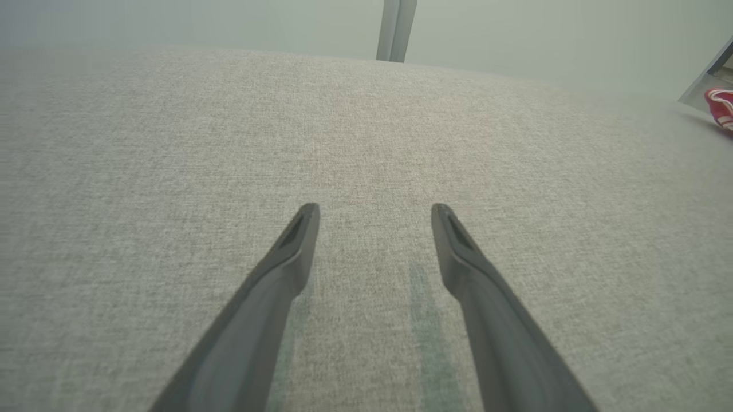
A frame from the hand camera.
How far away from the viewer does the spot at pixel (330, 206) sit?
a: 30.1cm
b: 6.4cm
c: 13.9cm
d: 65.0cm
c

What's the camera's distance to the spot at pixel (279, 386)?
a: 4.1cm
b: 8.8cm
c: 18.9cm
b

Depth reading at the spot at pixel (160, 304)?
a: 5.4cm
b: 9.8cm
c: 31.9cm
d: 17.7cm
b

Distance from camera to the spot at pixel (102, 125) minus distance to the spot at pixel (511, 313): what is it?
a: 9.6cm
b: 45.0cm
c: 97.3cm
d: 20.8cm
a

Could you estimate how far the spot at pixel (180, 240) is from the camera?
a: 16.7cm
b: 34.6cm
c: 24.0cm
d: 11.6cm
d

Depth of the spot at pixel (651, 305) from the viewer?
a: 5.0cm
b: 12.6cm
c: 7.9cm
b

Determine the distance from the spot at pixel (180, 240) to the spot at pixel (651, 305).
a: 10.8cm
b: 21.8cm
b

